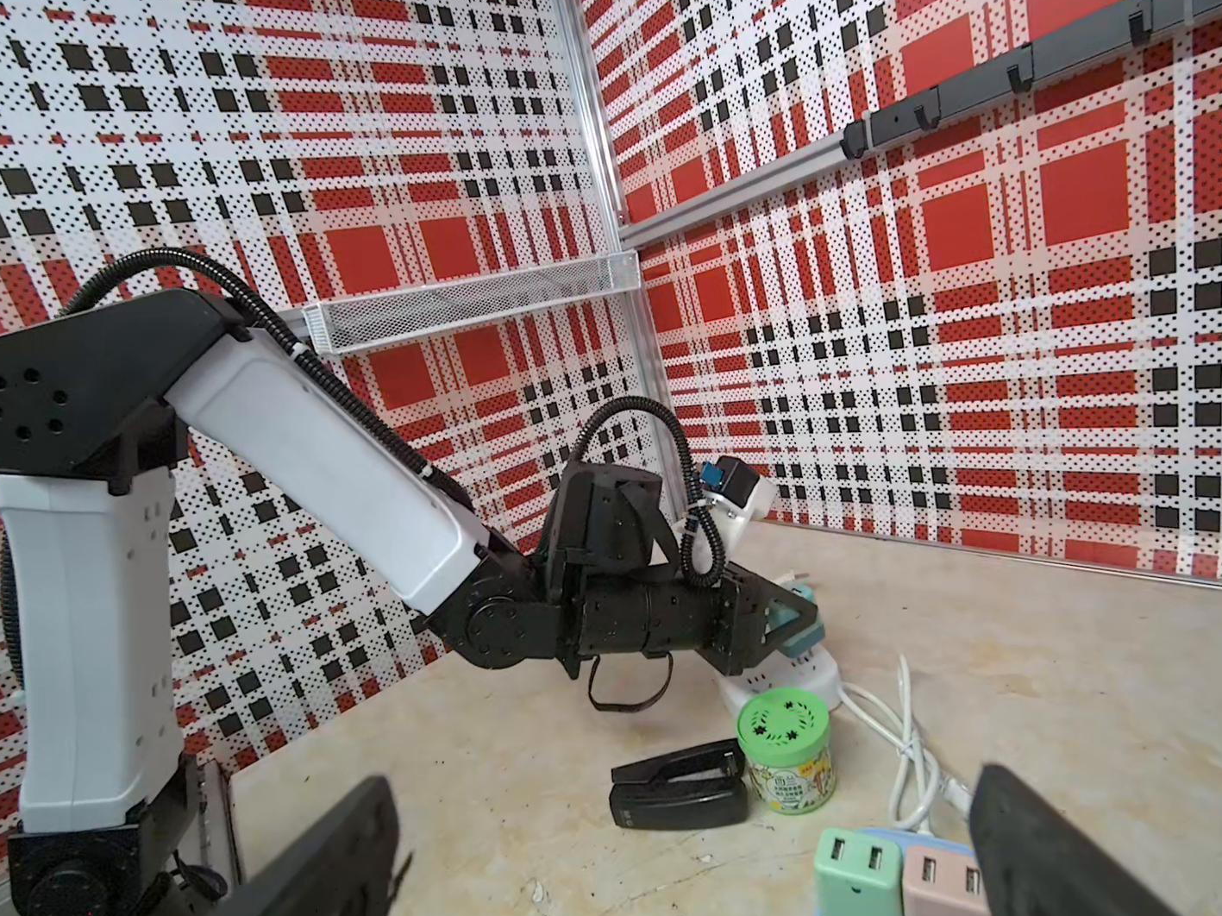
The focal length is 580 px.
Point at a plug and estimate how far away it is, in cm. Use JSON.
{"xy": [858, 860], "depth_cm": 28.4}
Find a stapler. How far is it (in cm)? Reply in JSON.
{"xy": [674, 791], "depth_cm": 41.6}
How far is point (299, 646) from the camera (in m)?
0.706
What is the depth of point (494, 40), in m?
0.828
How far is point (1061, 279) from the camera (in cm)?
57.6
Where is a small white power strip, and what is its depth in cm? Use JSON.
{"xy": [800, 673], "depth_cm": 49.7}
